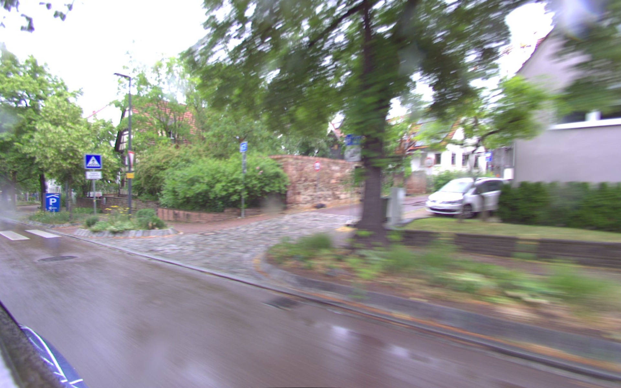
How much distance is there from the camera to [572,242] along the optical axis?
6193 mm

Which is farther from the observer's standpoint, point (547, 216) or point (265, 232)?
point (265, 232)

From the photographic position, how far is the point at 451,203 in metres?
14.0

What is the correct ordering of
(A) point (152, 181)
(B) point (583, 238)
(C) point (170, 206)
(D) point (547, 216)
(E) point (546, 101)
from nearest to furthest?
(B) point (583, 238) → (E) point (546, 101) → (D) point (547, 216) → (C) point (170, 206) → (A) point (152, 181)

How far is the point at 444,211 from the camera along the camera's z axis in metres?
14.3

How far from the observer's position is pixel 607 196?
8969mm

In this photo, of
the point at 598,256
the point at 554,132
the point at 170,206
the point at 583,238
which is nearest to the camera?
the point at 598,256

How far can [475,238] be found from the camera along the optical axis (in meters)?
7.36

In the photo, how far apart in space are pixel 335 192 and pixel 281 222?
7266mm

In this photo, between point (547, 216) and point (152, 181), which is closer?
point (547, 216)

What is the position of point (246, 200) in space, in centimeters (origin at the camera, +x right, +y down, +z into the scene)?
(-315, 37, 1712)

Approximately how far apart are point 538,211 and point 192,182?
48.1 feet

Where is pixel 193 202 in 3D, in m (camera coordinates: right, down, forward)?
(-5.96, 0.50, 17.16)

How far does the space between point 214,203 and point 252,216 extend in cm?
202

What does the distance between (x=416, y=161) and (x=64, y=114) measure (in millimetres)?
29426

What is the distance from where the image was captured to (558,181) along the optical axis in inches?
390

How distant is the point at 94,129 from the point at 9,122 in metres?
8.43

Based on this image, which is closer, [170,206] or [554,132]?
[554,132]

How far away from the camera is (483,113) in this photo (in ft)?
37.6

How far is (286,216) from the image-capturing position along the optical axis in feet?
52.4

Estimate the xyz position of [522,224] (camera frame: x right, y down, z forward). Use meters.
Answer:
(6.46, 0.92, 9.63)

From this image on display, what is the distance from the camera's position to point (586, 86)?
4.96 m

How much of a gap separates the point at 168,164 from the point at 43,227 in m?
6.99
